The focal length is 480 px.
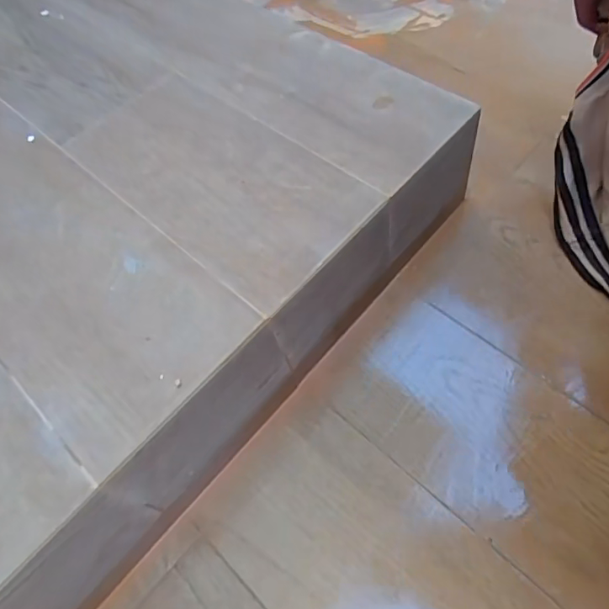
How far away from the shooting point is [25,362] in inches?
15.06

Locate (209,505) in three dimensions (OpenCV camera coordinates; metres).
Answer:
(-0.081, 0.174, 0.466)

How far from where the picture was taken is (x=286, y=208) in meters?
0.420

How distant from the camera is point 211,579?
1.435ft

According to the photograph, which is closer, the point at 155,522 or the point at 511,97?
the point at 155,522

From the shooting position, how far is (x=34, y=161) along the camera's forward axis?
49.3cm

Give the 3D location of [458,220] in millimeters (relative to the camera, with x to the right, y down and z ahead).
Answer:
(186, -103, 559)

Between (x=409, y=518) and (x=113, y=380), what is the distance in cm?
26.7

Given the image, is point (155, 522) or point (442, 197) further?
point (442, 197)

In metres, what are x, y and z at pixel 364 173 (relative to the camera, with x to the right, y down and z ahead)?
(0.056, -0.122, 0.428)

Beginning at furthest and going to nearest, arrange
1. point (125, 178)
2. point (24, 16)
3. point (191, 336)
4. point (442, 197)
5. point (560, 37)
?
point (560, 37) → point (24, 16) → point (442, 197) → point (125, 178) → point (191, 336)

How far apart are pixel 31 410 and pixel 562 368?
453 millimetres

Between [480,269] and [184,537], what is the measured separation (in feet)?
1.280

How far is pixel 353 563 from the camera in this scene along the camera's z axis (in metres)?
0.426

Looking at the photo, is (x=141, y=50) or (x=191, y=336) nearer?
(x=191, y=336)

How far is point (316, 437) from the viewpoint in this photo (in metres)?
0.471

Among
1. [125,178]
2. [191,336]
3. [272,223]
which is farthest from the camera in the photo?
[125,178]

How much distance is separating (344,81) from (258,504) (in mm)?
425

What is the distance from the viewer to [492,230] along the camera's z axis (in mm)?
550

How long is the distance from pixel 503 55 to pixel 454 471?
2.115 ft

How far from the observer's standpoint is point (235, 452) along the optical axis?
0.470 m

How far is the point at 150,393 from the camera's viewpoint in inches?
14.17

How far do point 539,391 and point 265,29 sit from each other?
0.514m
